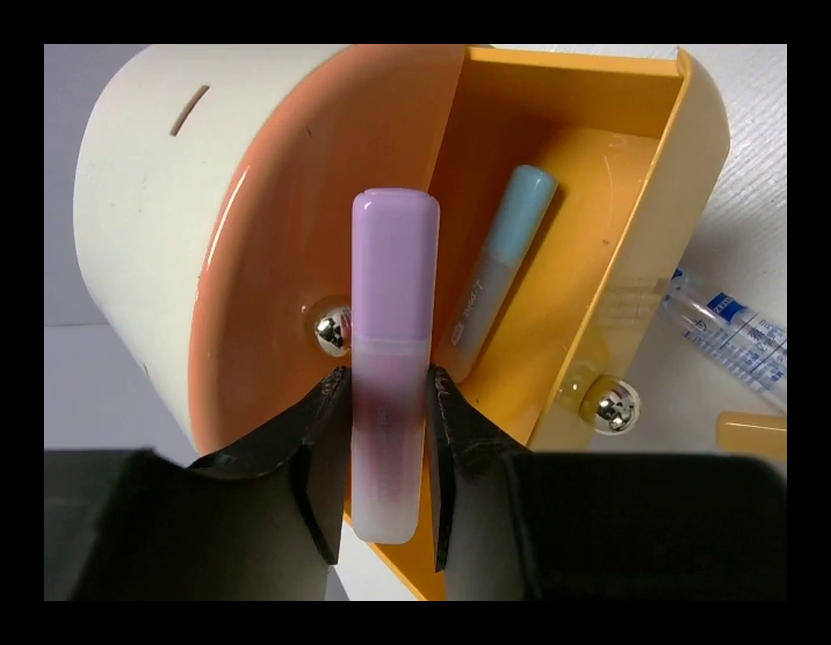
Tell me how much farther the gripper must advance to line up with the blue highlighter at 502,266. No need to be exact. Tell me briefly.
It's 84 mm.

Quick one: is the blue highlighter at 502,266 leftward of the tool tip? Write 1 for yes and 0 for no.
0

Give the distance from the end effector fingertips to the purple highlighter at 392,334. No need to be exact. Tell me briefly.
24 mm away.

